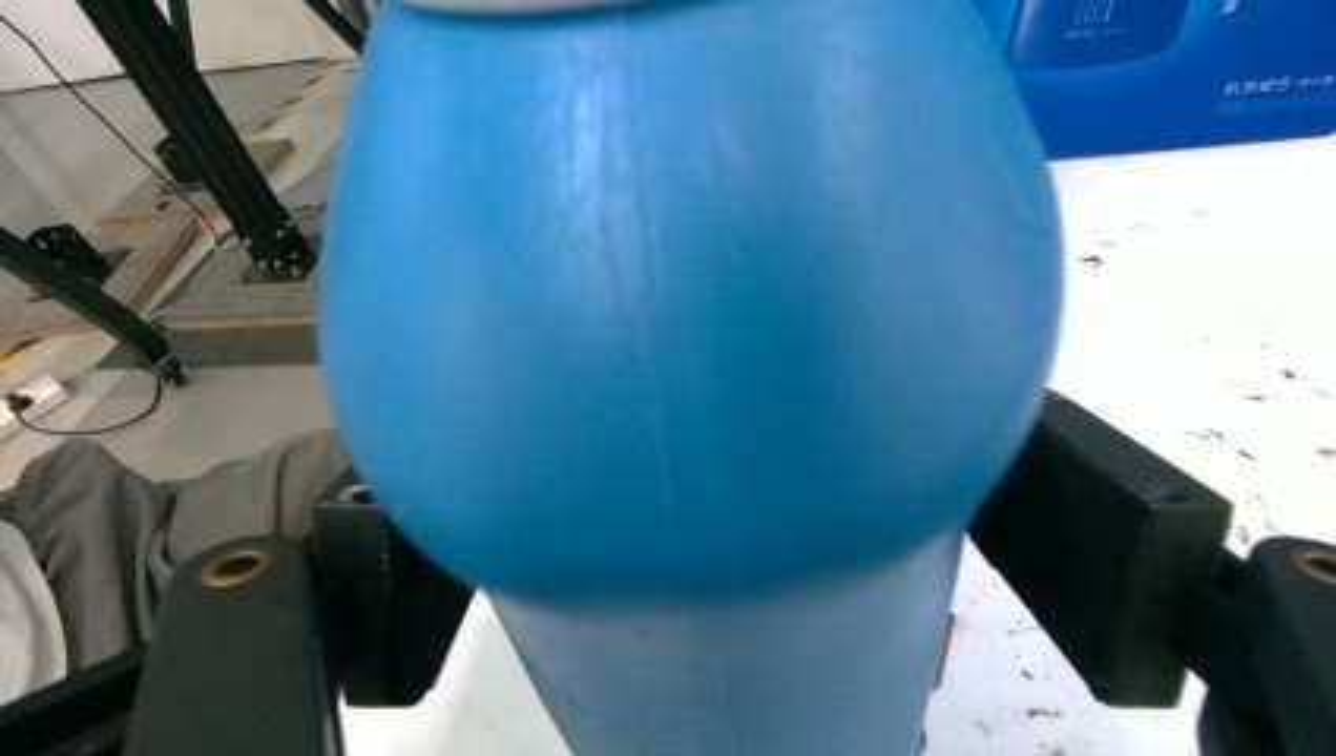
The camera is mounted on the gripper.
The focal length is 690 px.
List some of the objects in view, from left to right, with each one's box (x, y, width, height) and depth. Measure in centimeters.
- white power strip: [0, 375, 69, 66]; 136.8 cm
- gray cloth: [0, 432, 350, 239]; 35.0 cm
- black metal frame: [0, 227, 186, 160]; 135.5 cm
- black metal frame: [79, 0, 239, 280]; 124.2 cm
- blue box: [977, 0, 359, 158]; 29.5 cm

